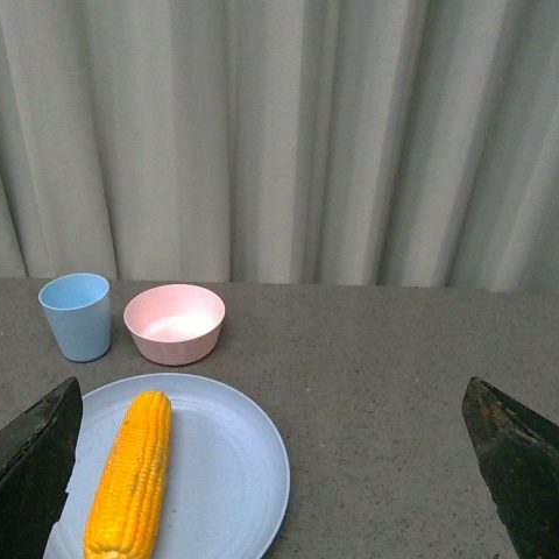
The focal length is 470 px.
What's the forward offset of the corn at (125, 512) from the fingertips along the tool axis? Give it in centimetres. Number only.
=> 12.3
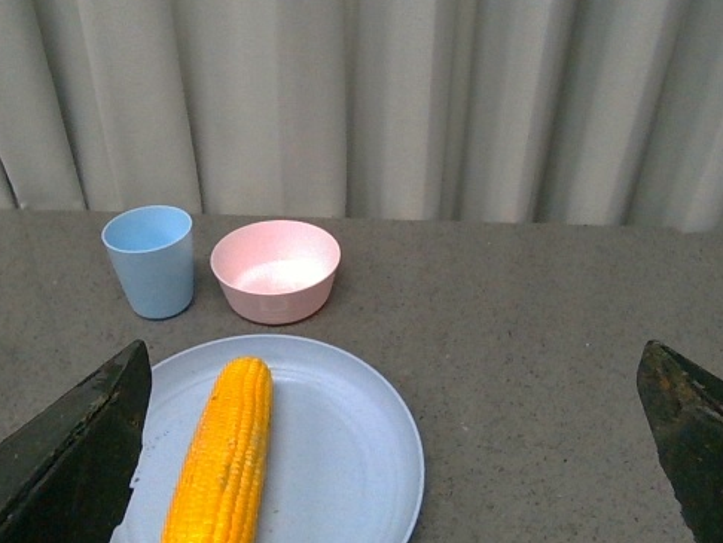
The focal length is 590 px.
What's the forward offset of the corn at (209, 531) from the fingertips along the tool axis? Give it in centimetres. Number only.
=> 11.3
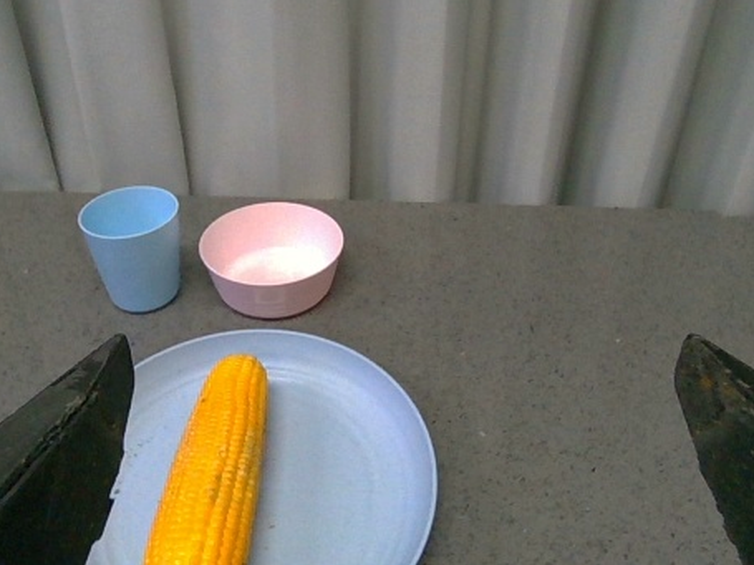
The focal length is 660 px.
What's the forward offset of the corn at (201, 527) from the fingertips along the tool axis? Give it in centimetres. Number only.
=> 12.3
